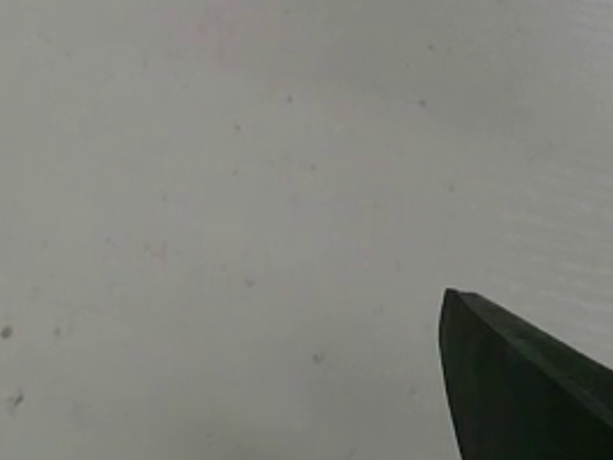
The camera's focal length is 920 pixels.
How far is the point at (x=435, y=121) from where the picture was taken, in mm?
292 mm
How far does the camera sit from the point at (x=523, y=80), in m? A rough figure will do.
0.28 m
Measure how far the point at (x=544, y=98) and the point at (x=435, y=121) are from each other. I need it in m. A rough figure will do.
0.03 m
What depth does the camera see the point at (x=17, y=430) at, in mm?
352 mm
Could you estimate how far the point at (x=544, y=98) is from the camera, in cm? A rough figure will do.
28 cm
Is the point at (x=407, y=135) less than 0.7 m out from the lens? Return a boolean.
true
